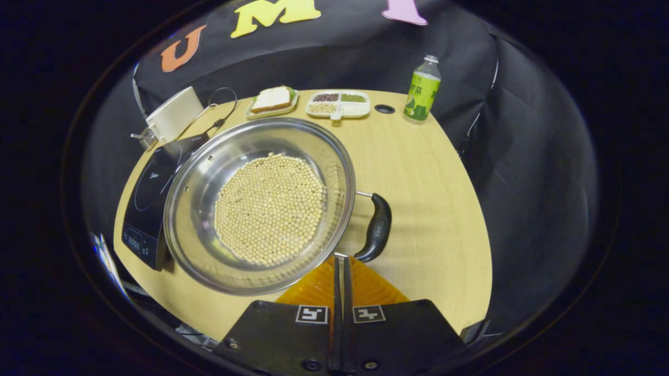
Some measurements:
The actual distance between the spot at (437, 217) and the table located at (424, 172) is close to 9.6 cm.
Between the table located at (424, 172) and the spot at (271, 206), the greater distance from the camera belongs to the table located at (424, 172).
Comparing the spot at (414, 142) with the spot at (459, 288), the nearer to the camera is the spot at (459, 288).
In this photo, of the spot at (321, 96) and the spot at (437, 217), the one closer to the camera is the spot at (437, 217).
